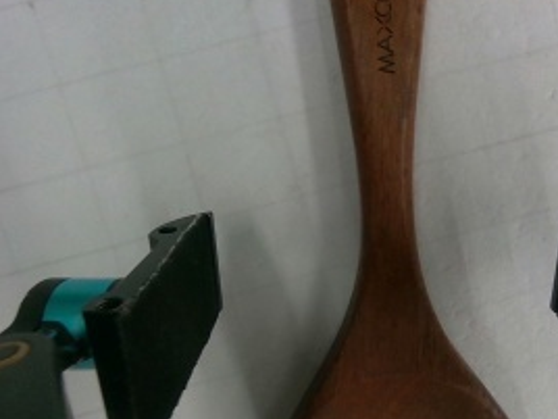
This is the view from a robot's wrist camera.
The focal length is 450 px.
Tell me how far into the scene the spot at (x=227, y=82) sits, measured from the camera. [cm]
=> Approximately 11.0 cm.
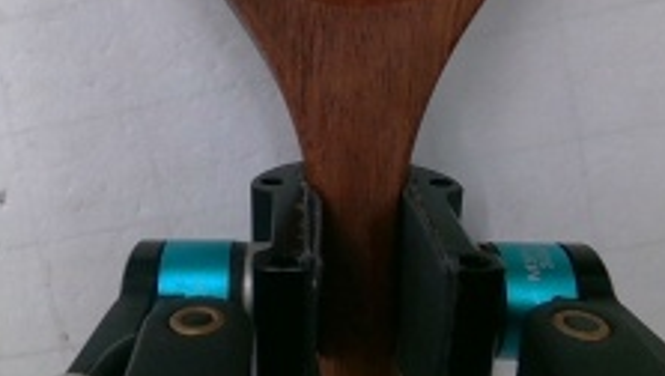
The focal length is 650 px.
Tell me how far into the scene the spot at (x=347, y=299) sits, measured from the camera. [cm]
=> Approximately 8.5 cm.
